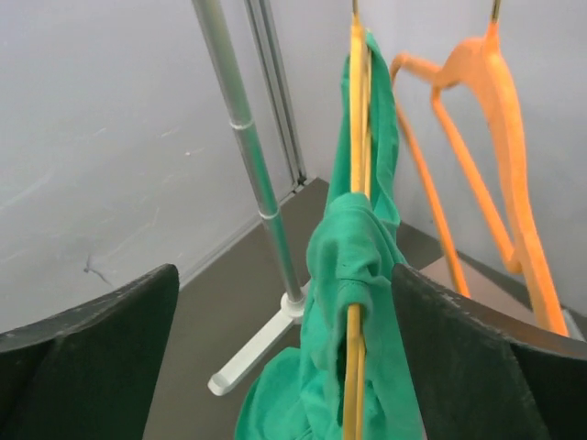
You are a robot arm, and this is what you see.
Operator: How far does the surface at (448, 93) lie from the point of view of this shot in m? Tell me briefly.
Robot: The depth at the surface at (448, 93) is 0.460 m.
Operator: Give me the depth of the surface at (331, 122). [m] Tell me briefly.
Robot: The depth at the surface at (331, 122) is 0.674 m.
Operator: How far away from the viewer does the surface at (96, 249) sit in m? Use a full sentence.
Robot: Seen from the camera, the surface at (96, 249) lies at a depth of 0.617 m.
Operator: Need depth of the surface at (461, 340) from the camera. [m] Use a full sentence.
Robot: The surface at (461, 340) lies at roughly 0.090 m from the camera.
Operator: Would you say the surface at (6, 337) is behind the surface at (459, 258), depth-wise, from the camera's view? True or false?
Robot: False.
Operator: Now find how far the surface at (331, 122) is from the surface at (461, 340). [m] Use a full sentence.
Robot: A string stretched from the surface at (461, 340) to the surface at (331, 122) would measure 0.623 m.
